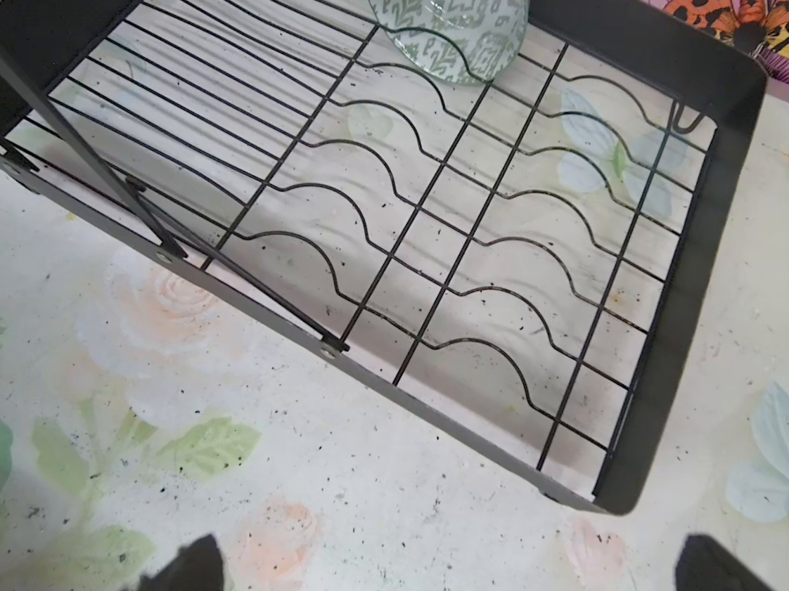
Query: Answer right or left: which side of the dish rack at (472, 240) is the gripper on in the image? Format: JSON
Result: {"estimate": "left"}
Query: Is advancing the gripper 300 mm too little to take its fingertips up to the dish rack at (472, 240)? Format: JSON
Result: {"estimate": false}
